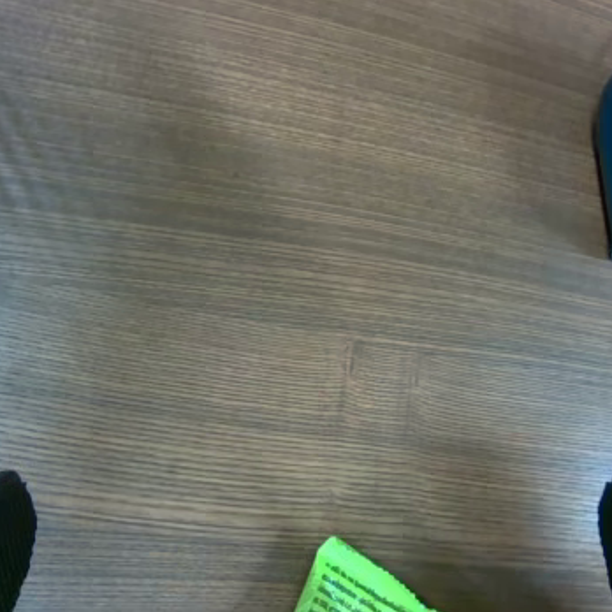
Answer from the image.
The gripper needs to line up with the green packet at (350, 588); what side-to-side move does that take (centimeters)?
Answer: right: 1.4 centimeters
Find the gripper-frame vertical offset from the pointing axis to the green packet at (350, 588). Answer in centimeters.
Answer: down: 14.9 centimeters
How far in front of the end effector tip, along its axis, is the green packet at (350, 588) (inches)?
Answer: roughly 3.8 inches
